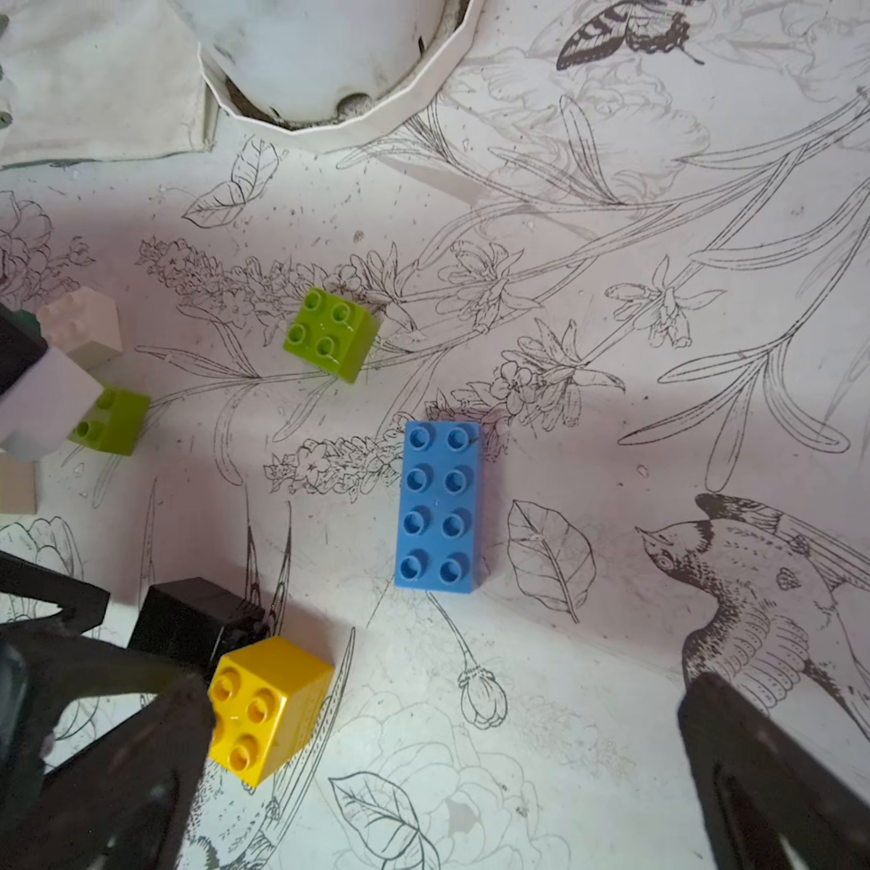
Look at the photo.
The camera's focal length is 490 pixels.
**Before I pick it up, is the long blue brick at (439, 504) wider than 1 cm? Answer yes or no.**
yes

**How far is the long blue brick at (439, 504) from where the picture was taken? Tell me briefly.**
20 cm.

